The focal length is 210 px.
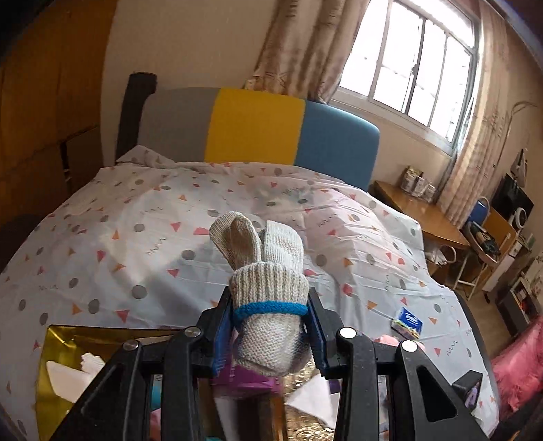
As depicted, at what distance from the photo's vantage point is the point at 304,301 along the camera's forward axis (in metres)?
0.099

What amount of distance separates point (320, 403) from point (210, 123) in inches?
36.72

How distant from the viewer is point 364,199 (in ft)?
2.388

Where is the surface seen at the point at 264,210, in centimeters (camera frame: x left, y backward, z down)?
(2.1, -67.1, -3.3)

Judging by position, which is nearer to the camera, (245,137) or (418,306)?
(418,306)

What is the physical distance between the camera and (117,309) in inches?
10.53

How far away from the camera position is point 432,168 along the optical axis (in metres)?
1.131

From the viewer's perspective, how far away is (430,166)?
1.130 m

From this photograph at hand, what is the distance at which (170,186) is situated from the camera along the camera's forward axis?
56.0 centimetres

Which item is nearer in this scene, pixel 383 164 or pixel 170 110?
pixel 170 110

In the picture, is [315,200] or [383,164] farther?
[383,164]

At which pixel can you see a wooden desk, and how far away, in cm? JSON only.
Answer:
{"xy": [425, 212], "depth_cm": 96.6}

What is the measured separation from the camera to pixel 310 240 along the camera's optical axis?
560 mm

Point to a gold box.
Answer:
[67, 357]

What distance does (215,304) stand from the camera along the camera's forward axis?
343mm

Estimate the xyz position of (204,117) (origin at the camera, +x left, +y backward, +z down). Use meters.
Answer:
(0.281, -0.792, -0.443)

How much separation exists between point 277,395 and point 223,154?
2.766 feet

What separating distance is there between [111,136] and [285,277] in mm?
1515

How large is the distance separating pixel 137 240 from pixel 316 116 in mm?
796
